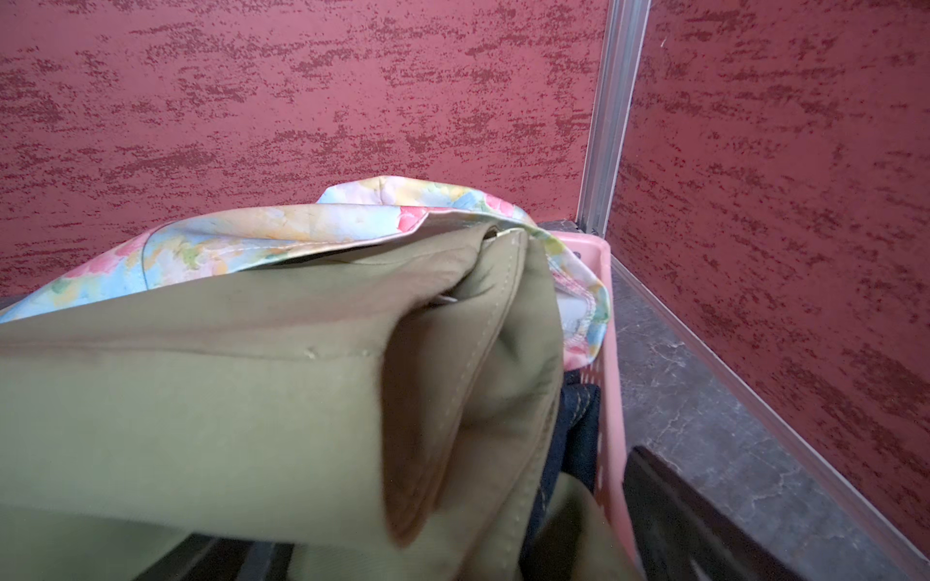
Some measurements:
forward fingertip travel left to the basket near (592, 249) = 177 millimetres
the basket near (592, 249) lateral displacement from the jaws = 102 millimetres to the right
